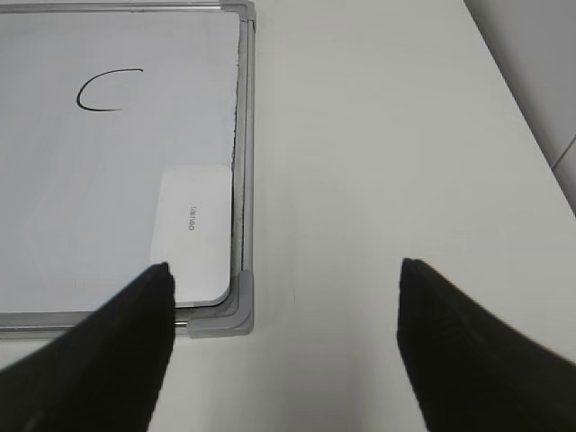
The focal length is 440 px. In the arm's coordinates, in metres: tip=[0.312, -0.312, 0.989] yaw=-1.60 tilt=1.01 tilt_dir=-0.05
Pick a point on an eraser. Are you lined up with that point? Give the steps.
Eraser: pixel (194, 231)
Spot straight below the gripper: (270, 413)
Gap right in the image ≈ -0.063 m
Gap up in the image ≈ 0.132 m
Image right, in the arm's axes = (cos(yaw), sin(yaw)) = (cos(-1.60), sin(-1.60)) = (-0.029, -1.000)
Image up, in the arm's axes = (-sin(yaw), cos(yaw)) = (1.000, -0.029)
Move = gap right × image right + gap up × image up = -0.063 × (-0.029, -1.000) + 0.132 × (1.000, -0.029) = (0.134, 0.059) m
New position = tip + move = (0.312, -0.312) + (0.134, 0.059) = (0.446, -0.253) m
Distance to move = √(0.134² + 0.059²) = 0.146 m
Lined up (within 0.02 m)? 0.146 ≥ 0.02, so no
